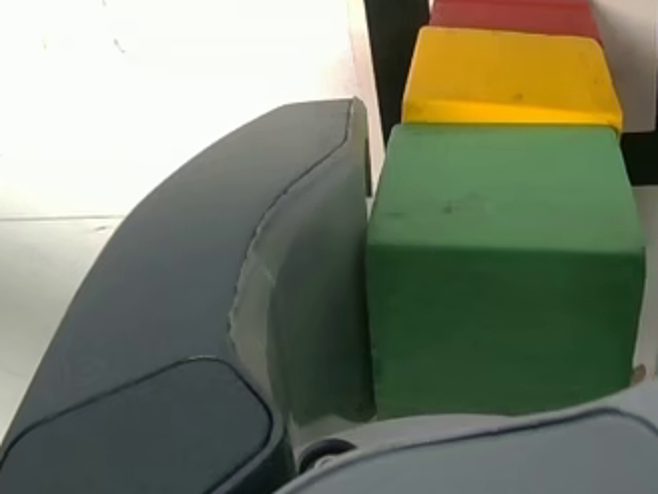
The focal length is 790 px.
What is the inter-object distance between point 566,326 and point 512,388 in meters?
0.014

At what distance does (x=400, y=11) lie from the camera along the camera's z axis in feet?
0.703

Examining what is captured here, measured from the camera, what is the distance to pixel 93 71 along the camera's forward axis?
0.798ft

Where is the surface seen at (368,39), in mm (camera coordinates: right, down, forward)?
(11, -60, 221)

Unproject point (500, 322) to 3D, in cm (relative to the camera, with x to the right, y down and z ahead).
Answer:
(2.5, 1.1, 11.5)

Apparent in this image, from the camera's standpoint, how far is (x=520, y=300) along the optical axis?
11.3 centimetres

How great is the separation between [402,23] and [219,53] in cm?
5.6

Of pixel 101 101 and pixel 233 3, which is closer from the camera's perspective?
pixel 233 3

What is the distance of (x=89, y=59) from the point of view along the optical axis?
0.791ft

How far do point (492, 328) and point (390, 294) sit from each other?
0.016 metres

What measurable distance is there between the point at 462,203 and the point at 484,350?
2.2cm

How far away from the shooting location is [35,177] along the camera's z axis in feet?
0.891

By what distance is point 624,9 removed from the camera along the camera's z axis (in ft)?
0.665

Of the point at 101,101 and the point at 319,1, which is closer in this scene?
the point at 319,1

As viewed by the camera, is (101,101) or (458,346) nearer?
(458,346)

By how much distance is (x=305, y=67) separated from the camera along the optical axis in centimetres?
22.9

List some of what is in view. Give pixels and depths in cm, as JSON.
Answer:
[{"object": "green cube", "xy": [504, 280], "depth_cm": 11.2}]

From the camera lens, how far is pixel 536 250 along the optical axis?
0.360 ft
